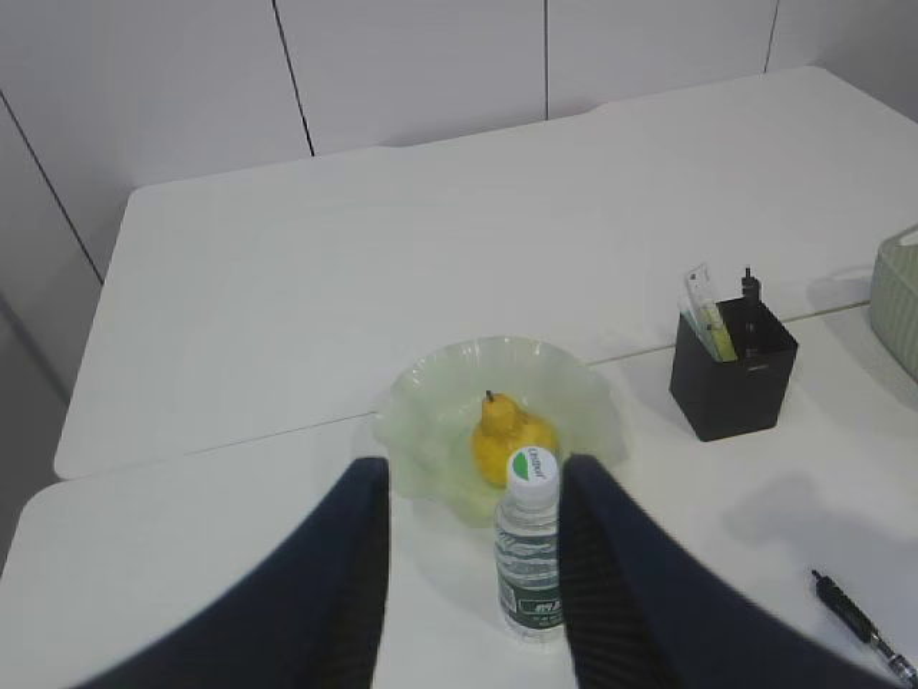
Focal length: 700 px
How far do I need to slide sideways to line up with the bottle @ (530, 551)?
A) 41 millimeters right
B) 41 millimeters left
A
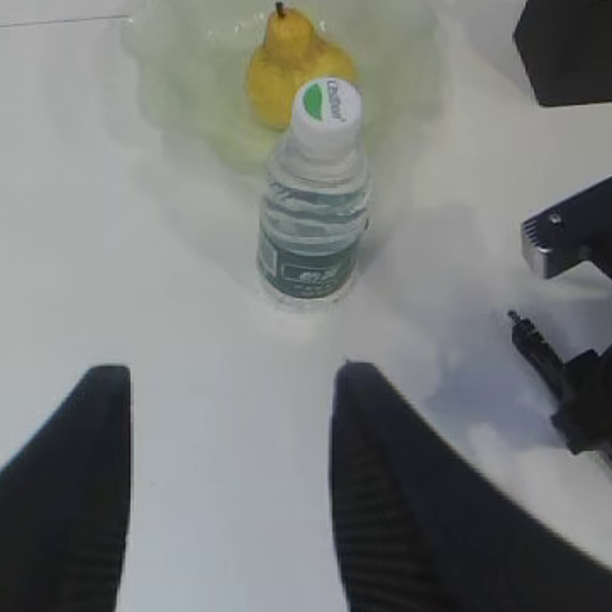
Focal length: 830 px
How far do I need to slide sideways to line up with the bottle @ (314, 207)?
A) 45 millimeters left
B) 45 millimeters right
B
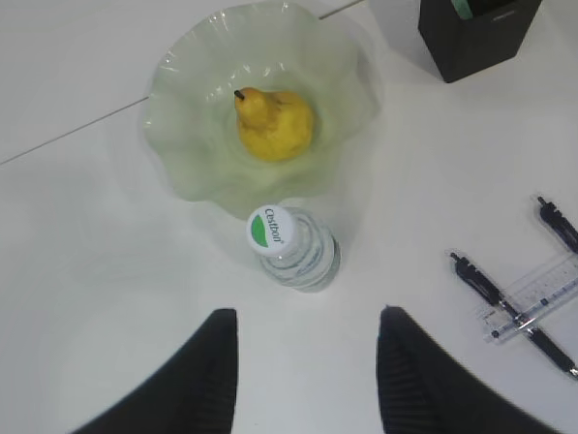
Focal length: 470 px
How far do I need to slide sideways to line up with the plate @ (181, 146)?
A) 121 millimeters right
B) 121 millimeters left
B
